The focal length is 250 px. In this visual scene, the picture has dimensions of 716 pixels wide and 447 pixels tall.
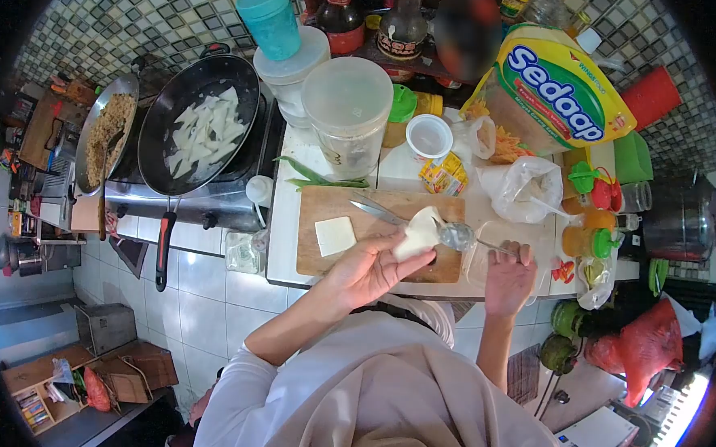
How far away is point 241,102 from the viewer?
47.7 cm

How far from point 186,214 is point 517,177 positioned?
0.742 meters

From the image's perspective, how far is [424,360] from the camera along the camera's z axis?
0.209 m

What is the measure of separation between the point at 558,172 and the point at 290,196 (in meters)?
0.470

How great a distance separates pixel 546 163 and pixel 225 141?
0.623 metres

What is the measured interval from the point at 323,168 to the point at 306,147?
0.173 ft

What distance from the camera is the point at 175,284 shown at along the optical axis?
131.3 cm

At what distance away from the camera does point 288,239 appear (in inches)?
16.72

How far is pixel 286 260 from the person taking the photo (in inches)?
16.62

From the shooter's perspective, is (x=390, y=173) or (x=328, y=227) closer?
(x=328, y=227)

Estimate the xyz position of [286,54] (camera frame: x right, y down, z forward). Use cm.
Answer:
(-7.8, -18.8, 22.1)

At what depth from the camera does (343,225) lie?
1.171 feet

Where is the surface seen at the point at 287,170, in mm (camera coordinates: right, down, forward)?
(-126, -95, 425)

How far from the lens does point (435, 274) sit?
1.167 ft

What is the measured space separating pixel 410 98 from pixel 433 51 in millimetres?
123

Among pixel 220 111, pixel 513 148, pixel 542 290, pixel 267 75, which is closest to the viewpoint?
pixel 267 75

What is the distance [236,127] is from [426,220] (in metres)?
0.455

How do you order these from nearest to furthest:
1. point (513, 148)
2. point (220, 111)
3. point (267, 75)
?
point (267, 75) → point (513, 148) → point (220, 111)

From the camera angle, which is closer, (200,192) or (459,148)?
(459,148)

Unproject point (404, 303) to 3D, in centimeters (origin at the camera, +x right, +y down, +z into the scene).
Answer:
(7.8, 13.3, 39.6)

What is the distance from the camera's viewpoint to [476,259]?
41.2 cm

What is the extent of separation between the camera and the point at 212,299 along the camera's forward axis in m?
1.292

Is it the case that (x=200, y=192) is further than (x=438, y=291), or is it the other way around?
(x=200, y=192)
